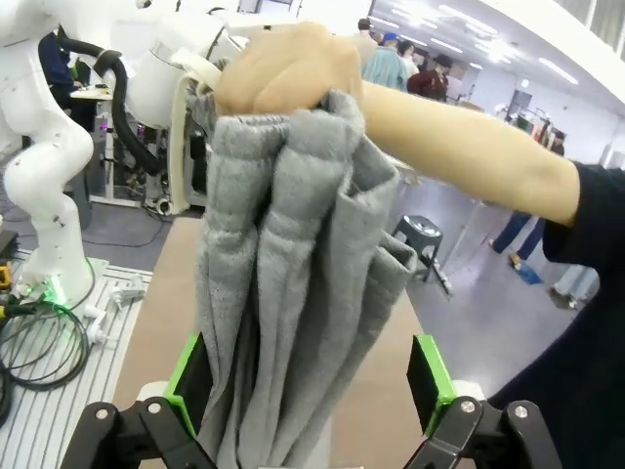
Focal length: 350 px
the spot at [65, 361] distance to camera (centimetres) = 58
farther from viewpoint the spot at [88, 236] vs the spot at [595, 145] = spot at [595, 145]
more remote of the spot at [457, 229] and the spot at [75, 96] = spot at [457, 229]
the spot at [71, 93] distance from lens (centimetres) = 183
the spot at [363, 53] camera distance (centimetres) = 365
